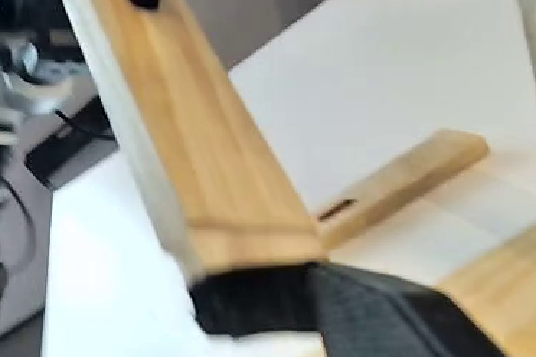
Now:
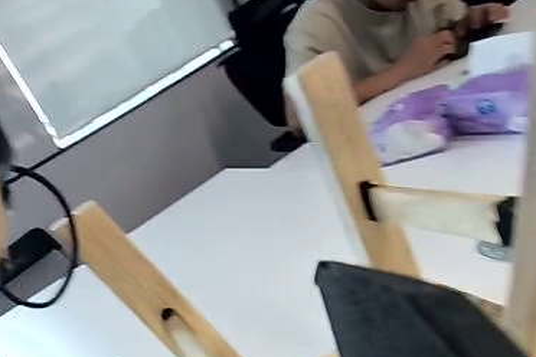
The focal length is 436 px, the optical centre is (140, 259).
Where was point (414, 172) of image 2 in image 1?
out of view
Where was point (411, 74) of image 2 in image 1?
out of view
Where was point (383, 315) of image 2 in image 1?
on the gripper
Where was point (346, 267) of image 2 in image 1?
on the gripper
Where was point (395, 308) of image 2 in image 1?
on the gripper
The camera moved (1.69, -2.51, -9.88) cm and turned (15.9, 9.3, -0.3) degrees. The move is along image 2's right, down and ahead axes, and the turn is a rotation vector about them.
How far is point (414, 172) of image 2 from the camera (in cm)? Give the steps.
Same point in image 1: out of view, so can't triangulate
Depth ≈ 61.2 cm
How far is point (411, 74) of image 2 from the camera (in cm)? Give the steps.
Same point in image 1: out of view, so can't triangulate
Depth ≈ 92.0 cm
